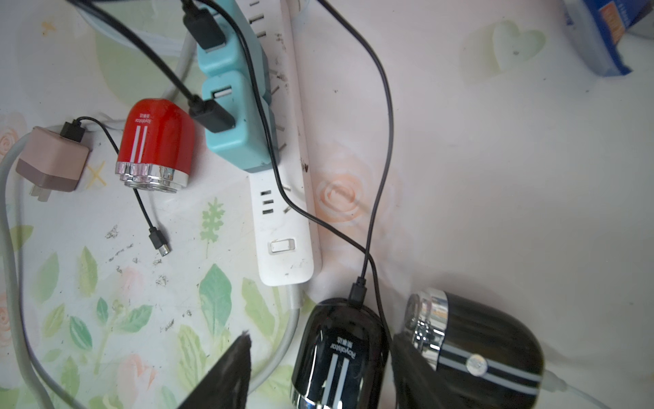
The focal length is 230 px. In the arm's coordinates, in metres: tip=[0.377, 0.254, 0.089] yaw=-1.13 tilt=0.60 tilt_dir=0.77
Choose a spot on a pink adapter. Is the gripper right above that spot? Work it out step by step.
Pink adapter: at (52, 162)
Where the gripper would land: (339, 307)
Offset right in the picture: about -0.273 m
Offset up in the picture: about 0.106 m
Picture right, in the arm's axes = (cos(yaw), sin(yaw)) = (cos(-1.13), sin(-1.13)) = (0.427, -0.904)
Picture up, in the arm's axes = (-sin(yaw), cos(yaw)) = (0.904, 0.427)
Move = offset right * picture right + offset up * picture up = -0.273 * (0.427, -0.904) + 0.106 * (0.904, 0.427) = (-0.021, 0.292) m
Goal = tip + move = (0.377, 0.254) + (-0.021, 0.292) = (0.356, 0.546) m
Distance to move = sqrt((-0.021)^2 + 0.292^2) = 0.293 m
Lined up (within 0.02 m)? 0.293 >= 0.02, so no
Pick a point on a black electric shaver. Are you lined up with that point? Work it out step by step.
Black electric shaver: at (340, 358)
Where the gripper would land: (339, 307)
Offset right in the picture: about 0.002 m
Offset up in the picture: about -0.026 m
Picture right, in the arm's axes = (cos(yaw), sin(yaw)) = (cos(-1.13), sin(-1.13)) = (0.427, -0.904)
Picture up, in the arm's axes = (-sin(yaw), cos(yaw)) = (0.904, 0.427)
Move = offset right * picture right + offset up * picture up = 0.002 * (0.427, -0.904) + (-0.026) * (0.904, 0.427) = (-0.023, -0.013) m
Goal = tip + move = (0.377, 0.254) + (-0.023, -0.013) = (0.354, 0.241) m
Distance to move = sqrt((-0.023)^2 + (-0.013)^2) = 0.026 m
Lined up (within 0.02 m)? 0.026 >= 0.02, so no
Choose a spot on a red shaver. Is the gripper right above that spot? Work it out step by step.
Red shaver: at (155, 141)
Where the gripper would land: (339, 307)
Offset right in the picture: about -0.144 m
Offset up in the picture: about 0.111 m
Picture right, in the arm's axes = (cos(yaw), sin(yaw)) = (cos(-1.13), sin(-1.13)) = (0.427, -0.904)
Picture up, in the arm's axes = (-sin(yaw), cos(yaw)) = (0.904, 0.427)
Move = offset right * picture right + offset up * picture up = -0.144 * (0.427, -0.904) + 0.111 * (0.904, 0.427) = (0.039, 0.178) m
Goal = tip + move = (0.377, 0.254) + (0.039, 0.178) = (0.416, 0.432) m
Distance to move = sqrt(0.039^2 + 0.178^2) = 0.182 m
Lined up (within 0.02 m)? 0.182 >= 0.02, so no
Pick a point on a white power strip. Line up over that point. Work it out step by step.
White power strip: at (283, 230)
Where the gripper would land: (339, 307)
Offset right in the picture: about -0.039 m
Offset up in the picture: about 0.046 m
Picture right, in the arm's axes = (cos(yaw), sin(yaw)) = (cos(-1.13), sin(-1.13)) = (0.427, -0.904)
Picture up, in the arm's axes = (-sin(yaw), cos(yaw)) = (0.904, 0.427)
Move = offset right * picture right + offset up * picture up = -0.039 * (0.427, -0.904) + 0.046 * (0.904, 0.427) = (0.025, 0.055) m
Goal = tip + move = (0.377, 0.254) + (0.025, 0.055) = (0.402, 0.309) m
Distance to move = sqrt(0.025^2 + 0.055^2) = 0.060 m
Already lined up (within 0.02 m)? 0.060 >= 0.02, so no
